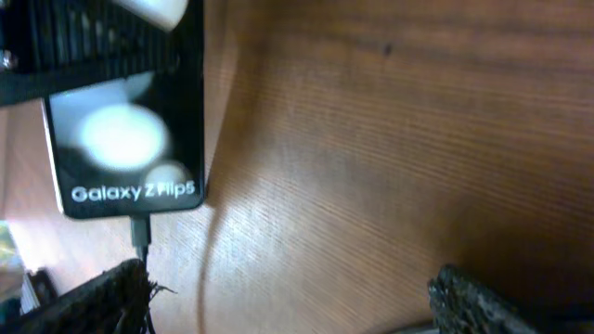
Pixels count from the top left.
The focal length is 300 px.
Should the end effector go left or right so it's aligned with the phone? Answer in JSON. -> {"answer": "left"}
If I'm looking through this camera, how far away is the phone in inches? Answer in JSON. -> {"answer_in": 6}
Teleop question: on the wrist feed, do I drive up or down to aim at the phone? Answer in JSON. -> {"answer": "up"}
